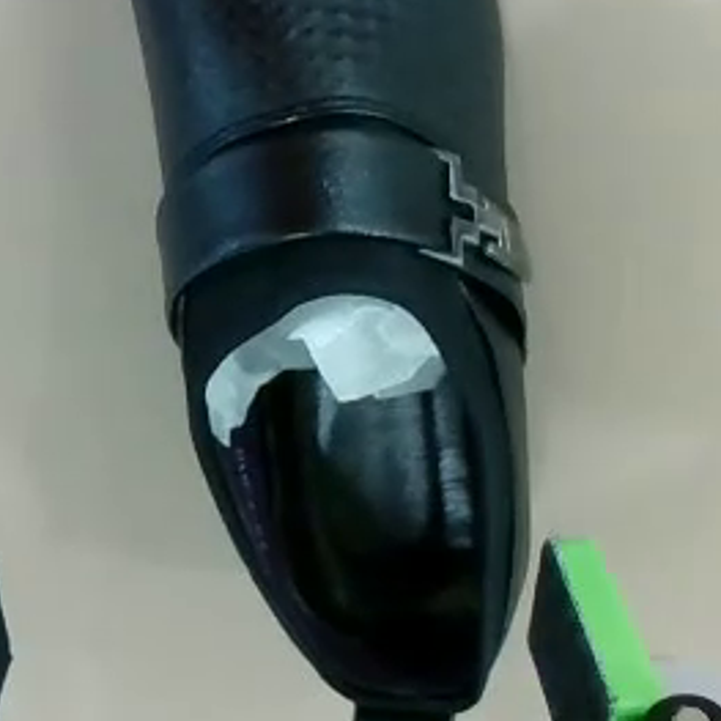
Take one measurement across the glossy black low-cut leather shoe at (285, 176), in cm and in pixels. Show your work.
Real span ≈ 7.3 cm
Opposite edges: (165, 194), (501, 144)
Span in the image = √((501 - 165)² + (194 - 144)²) = 340 px
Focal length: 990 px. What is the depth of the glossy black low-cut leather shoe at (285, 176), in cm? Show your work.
Distance = focal length × real span / span in the image = 990 × 7.3 / 340 = 21.3 cm
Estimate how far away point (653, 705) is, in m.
0.09
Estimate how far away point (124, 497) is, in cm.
31.7
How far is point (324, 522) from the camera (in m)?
0.20
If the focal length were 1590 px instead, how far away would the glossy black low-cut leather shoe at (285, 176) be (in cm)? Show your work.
Distance = focal length × real span / span in the image = 1590 × 7.3 / 340 = 34.1 cm
